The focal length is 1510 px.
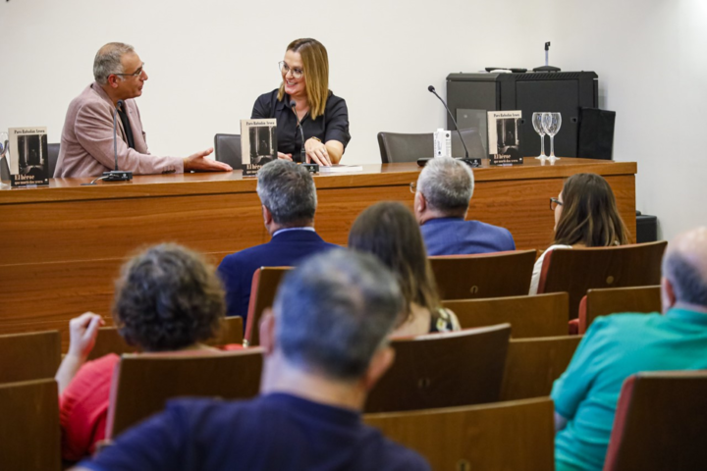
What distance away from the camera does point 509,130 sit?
24.6 feet

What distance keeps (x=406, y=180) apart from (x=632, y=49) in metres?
4.55

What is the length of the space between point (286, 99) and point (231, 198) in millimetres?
1834

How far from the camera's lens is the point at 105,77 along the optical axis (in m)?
7.15

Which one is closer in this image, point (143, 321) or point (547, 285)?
point (143, 321)

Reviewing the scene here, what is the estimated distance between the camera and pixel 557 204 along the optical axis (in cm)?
578

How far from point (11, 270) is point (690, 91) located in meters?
5.38

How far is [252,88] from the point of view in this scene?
1170cm

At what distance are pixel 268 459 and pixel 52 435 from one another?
126 cm

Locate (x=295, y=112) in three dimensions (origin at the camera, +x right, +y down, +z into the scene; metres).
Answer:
(-0.29, -0.61, 7.47)

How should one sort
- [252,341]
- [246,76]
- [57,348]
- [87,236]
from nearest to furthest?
[57,348] → [252,341] → [87,236] → [246,76]

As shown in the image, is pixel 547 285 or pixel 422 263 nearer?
pixel 422 263

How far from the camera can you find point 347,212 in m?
6.78

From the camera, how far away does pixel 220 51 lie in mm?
11489

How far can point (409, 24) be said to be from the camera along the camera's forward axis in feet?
40.5

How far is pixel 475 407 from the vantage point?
2.26m

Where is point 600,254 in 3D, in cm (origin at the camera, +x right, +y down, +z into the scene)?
(77, 6, 472)

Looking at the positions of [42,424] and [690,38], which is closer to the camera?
[42,424]

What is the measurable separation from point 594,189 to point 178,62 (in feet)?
21.7

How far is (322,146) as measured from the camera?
292 inches

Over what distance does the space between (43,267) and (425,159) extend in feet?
7.11

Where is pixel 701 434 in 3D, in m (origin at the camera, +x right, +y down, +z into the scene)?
(0.56, 0.32, 2.44)

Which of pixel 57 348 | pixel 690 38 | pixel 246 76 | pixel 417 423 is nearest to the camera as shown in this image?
pixel 417 423
